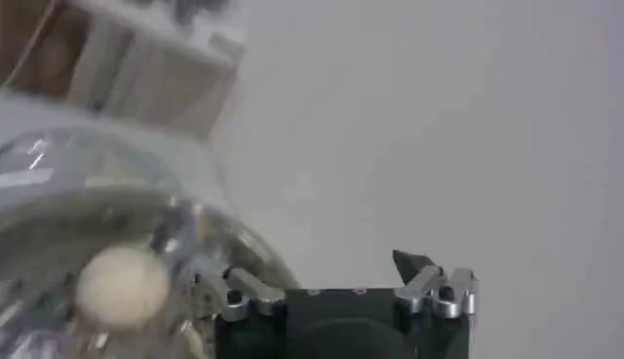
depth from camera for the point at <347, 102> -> The depth is 57.4cm.
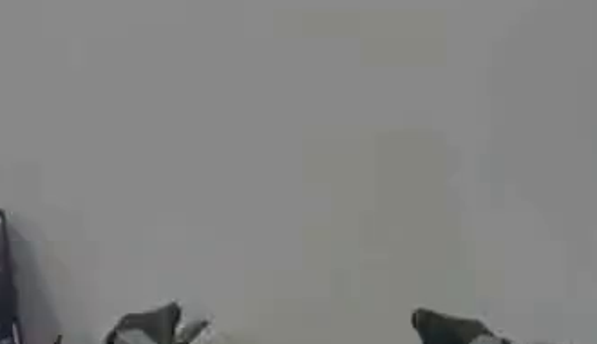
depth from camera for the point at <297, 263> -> The depth is 72.2cm.
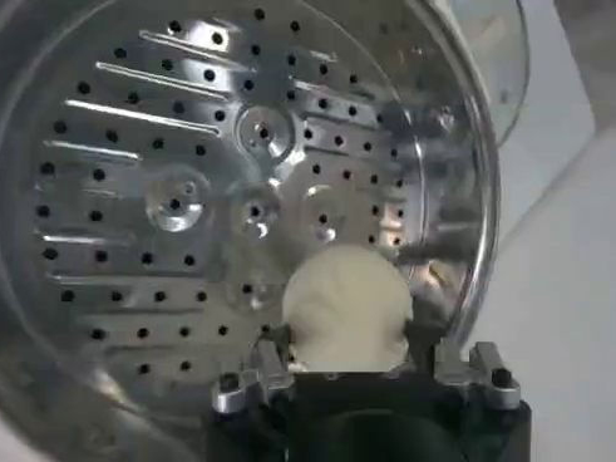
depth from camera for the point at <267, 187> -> The depth is 29.5cm.
